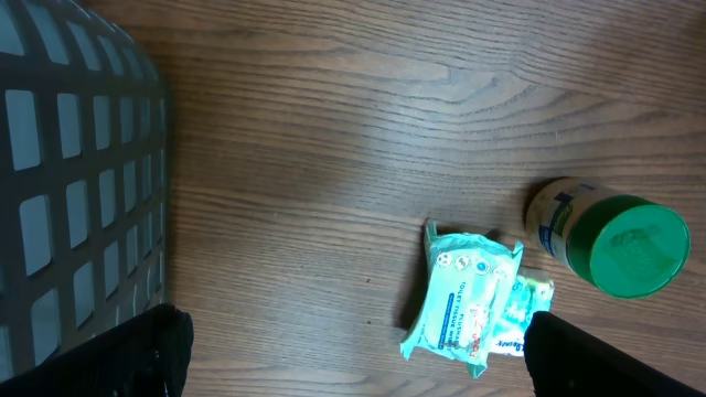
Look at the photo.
To reach the grey basket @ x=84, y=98, the hand has to go left.
The gripper's remaining advance to be level with the grey basket is 7.2cm.
To line the gripper up with the grey basket in its own frame, it must move 4.6cm up.
